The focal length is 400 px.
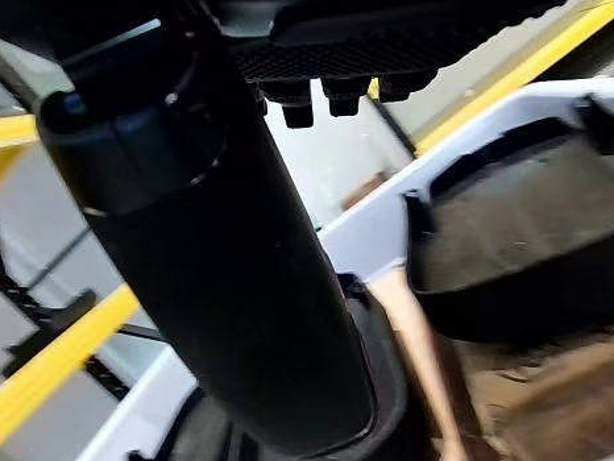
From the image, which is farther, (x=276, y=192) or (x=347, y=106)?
(x=347, y=106)

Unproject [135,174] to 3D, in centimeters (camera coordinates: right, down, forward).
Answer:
(-2.6, -0.9, 6.0)

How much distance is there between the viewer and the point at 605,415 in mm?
172

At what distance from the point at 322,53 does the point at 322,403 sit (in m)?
0.078

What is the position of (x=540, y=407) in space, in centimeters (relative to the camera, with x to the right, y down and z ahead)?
(10.2, 7.7, 17.7)

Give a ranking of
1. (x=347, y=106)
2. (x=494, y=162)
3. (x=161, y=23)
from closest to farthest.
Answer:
1. (x=161, y=23)
2. (x=347, y=106)
3. (x=494, y=162)

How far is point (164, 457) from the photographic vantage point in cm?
39.1

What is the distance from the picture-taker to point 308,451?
108 millimetres

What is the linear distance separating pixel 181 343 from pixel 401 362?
20.3cm

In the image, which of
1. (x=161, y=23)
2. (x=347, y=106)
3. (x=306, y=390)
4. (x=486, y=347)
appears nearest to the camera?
(x=161, y=23)

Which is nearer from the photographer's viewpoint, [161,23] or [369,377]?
[161,23]

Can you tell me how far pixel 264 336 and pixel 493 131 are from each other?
0.397m

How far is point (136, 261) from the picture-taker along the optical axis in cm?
6.8

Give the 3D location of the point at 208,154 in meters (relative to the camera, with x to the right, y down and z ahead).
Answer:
(-0.015, -0.012, 0.061)

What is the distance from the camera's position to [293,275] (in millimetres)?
77

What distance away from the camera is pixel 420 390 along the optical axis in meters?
0.244

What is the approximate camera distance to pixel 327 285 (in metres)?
0.087

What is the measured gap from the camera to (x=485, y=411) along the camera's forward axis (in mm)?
187

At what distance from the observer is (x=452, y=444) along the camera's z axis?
21.8 cm

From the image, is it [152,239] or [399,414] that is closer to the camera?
[152,239]

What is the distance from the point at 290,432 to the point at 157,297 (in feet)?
0.174

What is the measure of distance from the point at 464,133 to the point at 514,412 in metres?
0.312
